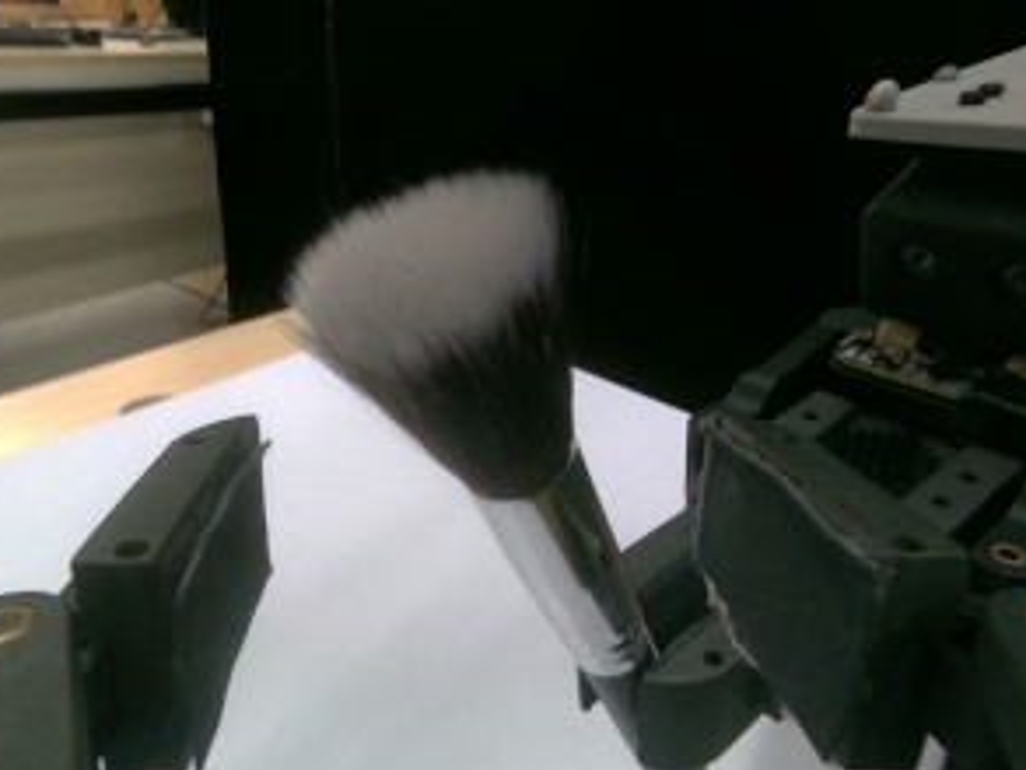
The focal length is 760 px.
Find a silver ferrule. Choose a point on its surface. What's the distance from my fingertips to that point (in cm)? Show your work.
Where the fingertips would meet: pixel (474, 470), depth ≈ 11.4 cm
Silver ferrule: pixel (551, 530), depth ≈ 8.8 cm
Ahead = object depth − fingertip depth = 8.8 − 11.4 = -2.6 cm
Right of the fingertips ≈ 0.7 cm
Down from the fingertips ≈ 0.5 cm
Total distance = √(ahead² + right² + down²) = √((-2.6)² + 0.7² + 0.5²) = 2.7 cm
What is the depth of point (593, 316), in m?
1.114
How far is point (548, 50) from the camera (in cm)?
104.8
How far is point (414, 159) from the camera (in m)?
1.302
